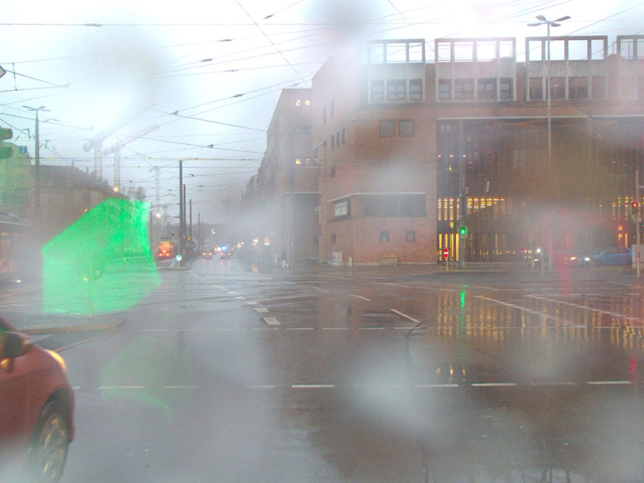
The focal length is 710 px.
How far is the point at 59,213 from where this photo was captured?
10.9m

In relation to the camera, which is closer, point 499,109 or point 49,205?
point 49,205

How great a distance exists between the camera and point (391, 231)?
66.4 meters

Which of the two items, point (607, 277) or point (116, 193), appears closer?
point (116, 193)

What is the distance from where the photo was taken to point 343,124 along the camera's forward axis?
233ft

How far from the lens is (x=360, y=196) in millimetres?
68296

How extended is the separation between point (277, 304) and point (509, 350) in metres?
40.6

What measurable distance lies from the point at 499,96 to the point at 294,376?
6108 centimetres

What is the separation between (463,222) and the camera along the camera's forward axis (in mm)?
58097

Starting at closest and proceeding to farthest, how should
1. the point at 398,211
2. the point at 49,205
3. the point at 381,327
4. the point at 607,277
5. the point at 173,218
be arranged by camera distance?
the point at 49,205 → the point at 381,327 → the point at 607,277 → the point at 173,218 → the point at 398,211

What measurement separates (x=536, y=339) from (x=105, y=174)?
3475 centimetres

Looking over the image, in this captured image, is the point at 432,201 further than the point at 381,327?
Yes

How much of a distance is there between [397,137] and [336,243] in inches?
538

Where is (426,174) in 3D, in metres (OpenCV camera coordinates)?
(9.74, -5.97, 66.14)

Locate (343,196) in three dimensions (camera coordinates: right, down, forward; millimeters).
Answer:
(2123, -4270, 71460)

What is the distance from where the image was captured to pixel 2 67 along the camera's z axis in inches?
417

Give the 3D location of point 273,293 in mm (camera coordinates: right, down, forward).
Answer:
(-5359, 5459, 79395)

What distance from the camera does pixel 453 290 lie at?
25050mm

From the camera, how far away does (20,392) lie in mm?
3929

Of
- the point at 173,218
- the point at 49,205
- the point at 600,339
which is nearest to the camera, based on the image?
the point at 49,205

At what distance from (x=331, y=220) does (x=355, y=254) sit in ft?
35.7

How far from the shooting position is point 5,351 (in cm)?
386

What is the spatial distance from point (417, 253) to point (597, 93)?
2320cm
